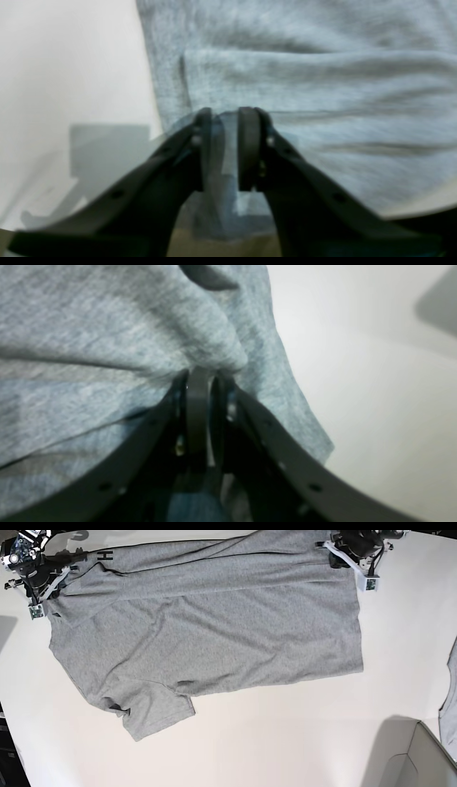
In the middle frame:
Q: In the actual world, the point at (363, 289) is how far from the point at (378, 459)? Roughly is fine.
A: It's about 11 cm.
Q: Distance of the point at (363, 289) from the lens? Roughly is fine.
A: Somewhere near 14 cm.
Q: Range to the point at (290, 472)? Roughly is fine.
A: I'd say 6 cm.
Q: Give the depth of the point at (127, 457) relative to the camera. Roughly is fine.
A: About 7 cm.
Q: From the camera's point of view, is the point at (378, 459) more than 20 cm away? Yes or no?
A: no
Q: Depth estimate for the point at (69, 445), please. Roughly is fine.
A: Looks like 11 cm.
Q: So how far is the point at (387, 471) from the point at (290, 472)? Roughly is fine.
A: About 15 cm apart.
